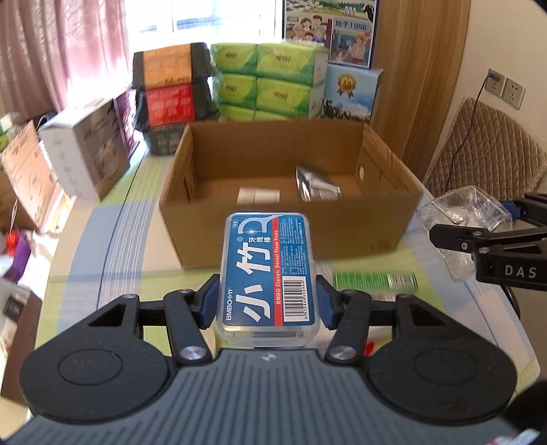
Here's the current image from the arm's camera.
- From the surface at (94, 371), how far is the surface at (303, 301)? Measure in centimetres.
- About 10.3 cm.
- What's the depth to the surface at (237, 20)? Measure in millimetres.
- About 1248 mm.
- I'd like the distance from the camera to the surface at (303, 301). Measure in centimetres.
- About 12.7 cm.
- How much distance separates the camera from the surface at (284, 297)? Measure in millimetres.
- About 128 mm.
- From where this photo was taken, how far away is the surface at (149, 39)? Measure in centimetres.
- About 107.5 cm.
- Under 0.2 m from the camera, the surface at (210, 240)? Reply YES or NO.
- NO.
